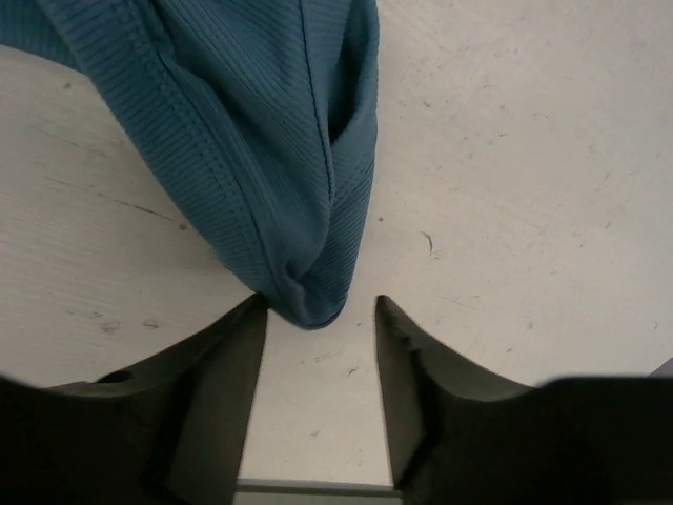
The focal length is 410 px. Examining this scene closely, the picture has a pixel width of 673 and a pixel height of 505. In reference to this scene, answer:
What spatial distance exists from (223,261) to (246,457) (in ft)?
0.54

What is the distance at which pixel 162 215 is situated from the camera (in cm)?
13.9

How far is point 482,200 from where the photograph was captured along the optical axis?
0.17 metres

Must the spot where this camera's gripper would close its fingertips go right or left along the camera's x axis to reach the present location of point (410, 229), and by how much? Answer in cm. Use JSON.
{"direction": "right", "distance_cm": 3.6}

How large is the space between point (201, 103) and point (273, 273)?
0.05 m

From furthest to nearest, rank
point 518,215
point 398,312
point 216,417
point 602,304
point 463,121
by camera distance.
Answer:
point 602,304
point 518,215
point 463,121
point 398,312
point 216,417

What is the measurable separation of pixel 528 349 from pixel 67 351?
234 mm

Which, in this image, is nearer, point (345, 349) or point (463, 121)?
point (463, 121)

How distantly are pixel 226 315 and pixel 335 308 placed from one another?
0.149 ft

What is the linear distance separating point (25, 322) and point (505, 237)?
19.5 cm

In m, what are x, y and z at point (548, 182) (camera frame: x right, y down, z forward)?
(0.087, -0.032, 0.169)

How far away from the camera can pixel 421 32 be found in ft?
0.41

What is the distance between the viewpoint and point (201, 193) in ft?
0.35

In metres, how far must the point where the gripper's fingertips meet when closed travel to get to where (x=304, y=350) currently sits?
0.05

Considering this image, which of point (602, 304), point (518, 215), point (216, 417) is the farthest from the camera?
point (602, 304)

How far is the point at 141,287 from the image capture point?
154 millimetres

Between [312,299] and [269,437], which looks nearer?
[312,299]

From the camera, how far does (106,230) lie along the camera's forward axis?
5.40 inches

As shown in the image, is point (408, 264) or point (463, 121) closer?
point (463, 121)

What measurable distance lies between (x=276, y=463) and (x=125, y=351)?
5.08 inches

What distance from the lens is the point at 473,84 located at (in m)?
0.14

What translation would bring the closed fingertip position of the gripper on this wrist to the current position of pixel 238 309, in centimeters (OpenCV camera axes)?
(-2.3, -0.1, -2.5)

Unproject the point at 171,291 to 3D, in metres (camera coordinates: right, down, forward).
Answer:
(-0.064, 0.013, 0.158)

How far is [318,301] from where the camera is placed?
14.6cm

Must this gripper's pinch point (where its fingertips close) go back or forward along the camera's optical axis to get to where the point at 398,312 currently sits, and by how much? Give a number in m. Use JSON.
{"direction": "back", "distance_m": 0.028}

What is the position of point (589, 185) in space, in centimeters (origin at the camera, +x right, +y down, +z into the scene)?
(10.9, -3.1, 17.5)

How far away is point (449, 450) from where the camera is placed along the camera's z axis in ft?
0.18
